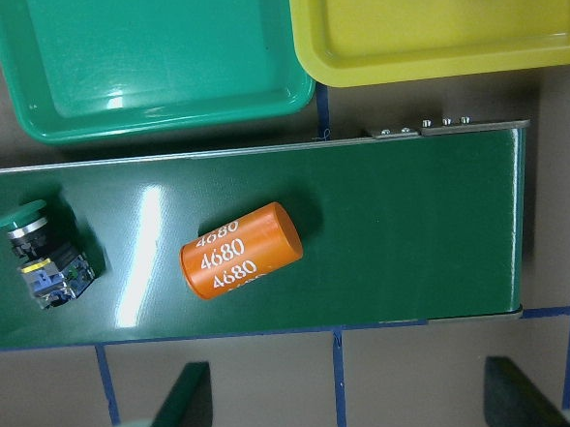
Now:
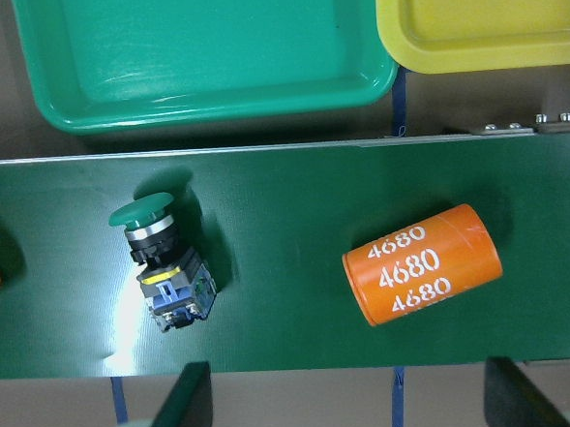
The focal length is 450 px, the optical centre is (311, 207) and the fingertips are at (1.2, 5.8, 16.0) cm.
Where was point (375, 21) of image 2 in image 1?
[293, 45]
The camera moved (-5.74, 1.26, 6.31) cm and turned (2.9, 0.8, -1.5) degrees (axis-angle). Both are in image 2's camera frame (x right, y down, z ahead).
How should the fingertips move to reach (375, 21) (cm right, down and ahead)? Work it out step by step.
Match in image 1: (293, 45)
Lens distortion: small
With the camera's turn undone = (293, 45) rotated by (-2.9, -0.8, 1.5) degrees = (291, 70)
Shift in x = 291 - 375 = -84 px
Pixels from centre = 291 - 311 = -20 px
Depth = (focal length * move right - pixels from centre * move ahead) / shift = (450 * (-5.74) - (-20) * 6.31) / (-84) = (-2583 - (-126.2)) / (-84) = -2456.8 / (-84) = 29.2 cm
Right of the camera = (x - centre x) * depth / focal length = (375 - 311) * 29.2 / 450 = 4.2 cm
Down from the camera = (y - centre y) * depth / focal length = (21 - 207) * 29.2 / 450 = -12.1 cm
Offset = (right, down, depth) - fingertips = (4.2, -12.1, 29.2) - (1.2, 5.8, 16.0) = (3.0, -17.9, 13.2) cm
Would closing now pinch that exact spot? no
